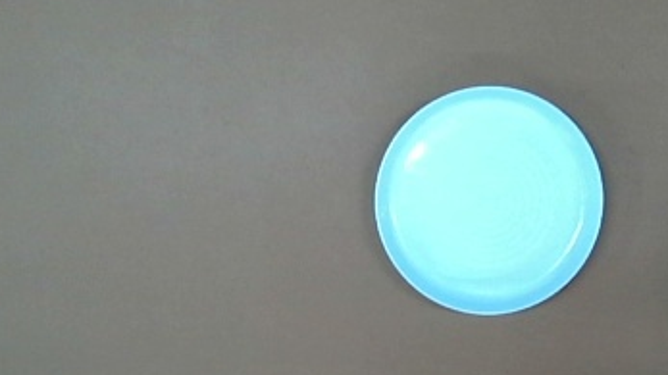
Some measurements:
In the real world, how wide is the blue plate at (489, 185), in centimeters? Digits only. 18.5
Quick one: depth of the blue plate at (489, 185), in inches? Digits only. 24.2
